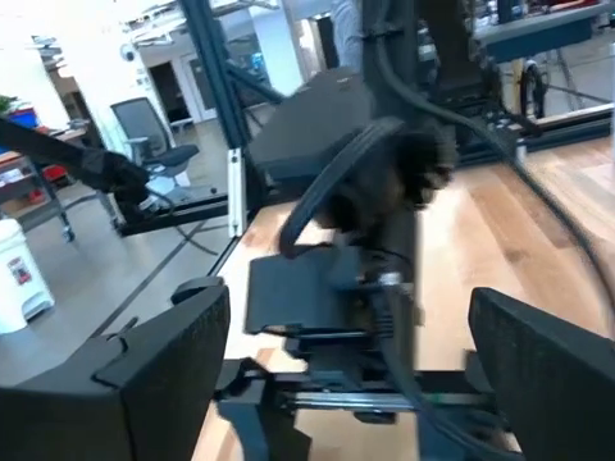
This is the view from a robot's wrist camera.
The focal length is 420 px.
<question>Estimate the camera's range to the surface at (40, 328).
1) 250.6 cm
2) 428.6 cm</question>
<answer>1) 250.6 cm</answer>
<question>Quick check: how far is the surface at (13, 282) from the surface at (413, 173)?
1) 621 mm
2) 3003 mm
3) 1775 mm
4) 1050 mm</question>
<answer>2) 3003 mm</answer>
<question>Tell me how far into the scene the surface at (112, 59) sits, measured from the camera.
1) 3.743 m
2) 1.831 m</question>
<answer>1) 3.743 m</answer>
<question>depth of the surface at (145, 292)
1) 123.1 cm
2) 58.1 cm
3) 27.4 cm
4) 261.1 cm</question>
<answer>4) 261.1 cm</answer>
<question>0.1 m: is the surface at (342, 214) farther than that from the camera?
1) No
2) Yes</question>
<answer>2) Yes</answer>
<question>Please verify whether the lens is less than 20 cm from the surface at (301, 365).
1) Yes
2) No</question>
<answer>2) No</answer>
